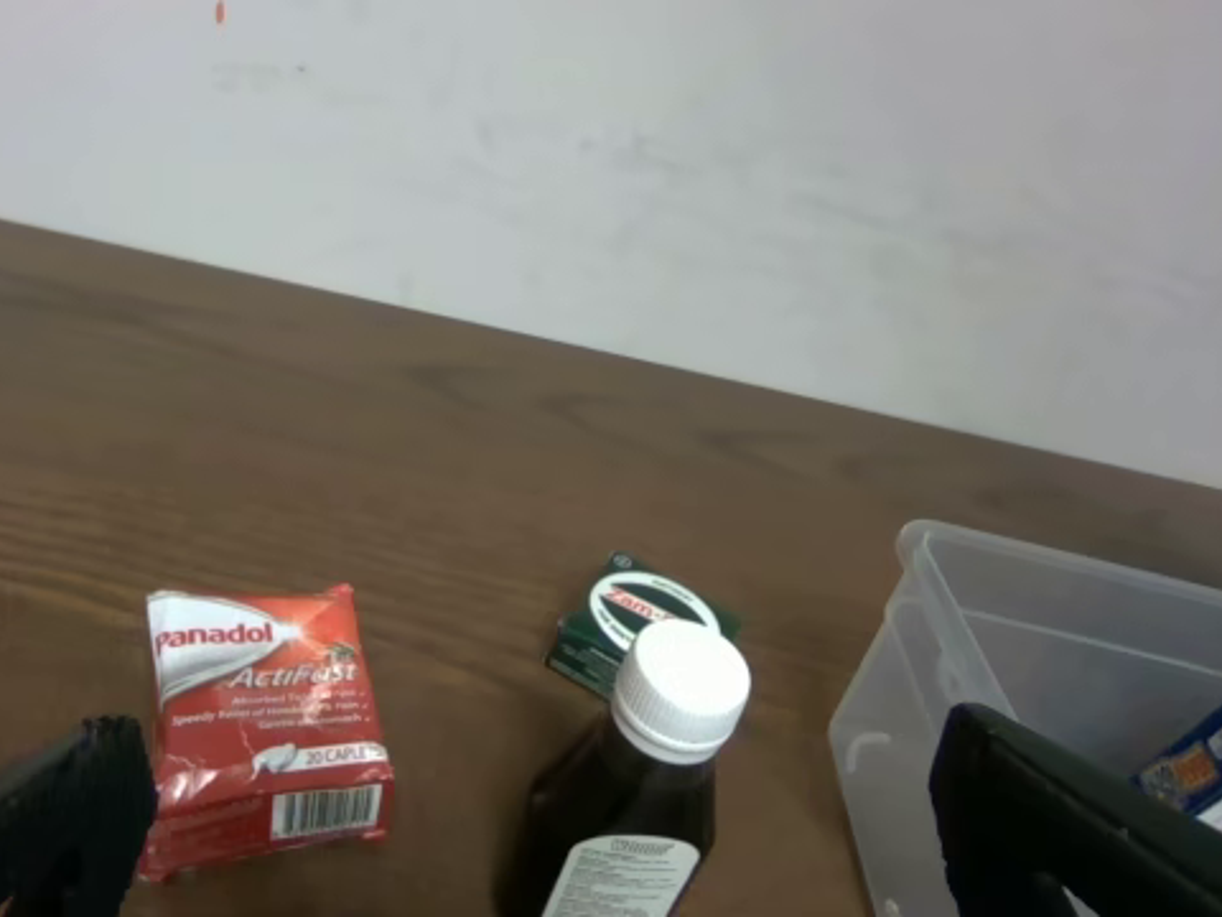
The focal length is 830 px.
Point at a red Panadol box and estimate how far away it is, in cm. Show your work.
Position in the image: (266, 714)
Edges: (257, 598), (267, 852)
Size in pixels = sqrt((267 - 257)^2 + (852 - 598)^2) = 254 px
True size: about 8.1 cm
Depth = focal length * true size / size in pixels = 830 * 8.1 / 254 = 26.5 cm
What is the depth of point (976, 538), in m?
0.288
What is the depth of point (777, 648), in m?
0.384
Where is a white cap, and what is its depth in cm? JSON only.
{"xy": [683, 683], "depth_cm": 19.3}
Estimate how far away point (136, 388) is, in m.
0.441
